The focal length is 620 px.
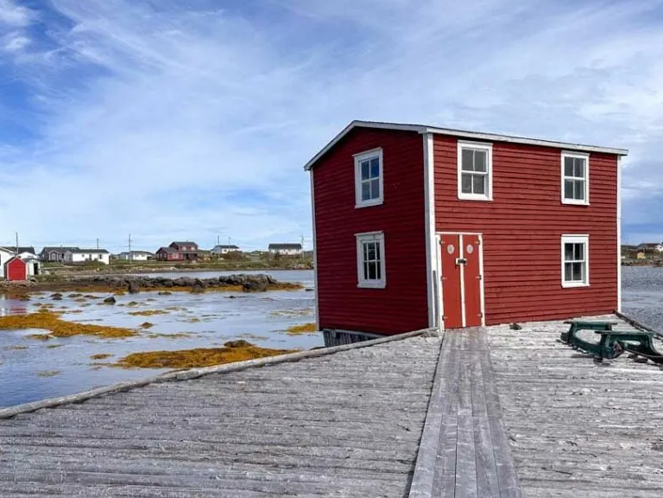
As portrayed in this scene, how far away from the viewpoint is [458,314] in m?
16.0

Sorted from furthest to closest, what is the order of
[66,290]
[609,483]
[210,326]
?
[66,290]
[210,326]
[609,483]

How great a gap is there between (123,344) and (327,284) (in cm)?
1443

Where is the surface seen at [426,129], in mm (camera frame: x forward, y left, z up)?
(15405, -2323, 2912)

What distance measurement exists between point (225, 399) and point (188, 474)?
272 cm

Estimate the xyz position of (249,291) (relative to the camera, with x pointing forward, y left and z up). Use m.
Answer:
(72.96, 9.59, -5.03)

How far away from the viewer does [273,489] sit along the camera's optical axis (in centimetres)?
514

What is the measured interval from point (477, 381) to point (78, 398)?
567cm

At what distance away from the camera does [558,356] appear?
1144cm

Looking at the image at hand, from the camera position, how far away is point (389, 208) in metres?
16.9

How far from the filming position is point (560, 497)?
4.96 meters

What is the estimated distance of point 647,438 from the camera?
21.5 feet

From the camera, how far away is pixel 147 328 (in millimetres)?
36249

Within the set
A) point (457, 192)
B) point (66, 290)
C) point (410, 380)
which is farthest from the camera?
point (66, 290)

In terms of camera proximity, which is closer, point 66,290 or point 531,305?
point 531,305

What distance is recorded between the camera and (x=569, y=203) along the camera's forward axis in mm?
18228

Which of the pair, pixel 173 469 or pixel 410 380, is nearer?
pixel 173 469

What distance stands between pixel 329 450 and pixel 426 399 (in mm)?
2445

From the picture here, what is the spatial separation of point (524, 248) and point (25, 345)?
79.0 feet

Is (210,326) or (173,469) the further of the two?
(210,326)

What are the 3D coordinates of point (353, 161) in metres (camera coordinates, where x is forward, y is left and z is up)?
(18.12, -0.63, 2.52)

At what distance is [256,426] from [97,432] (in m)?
1.75

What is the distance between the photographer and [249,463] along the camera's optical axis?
576 cm
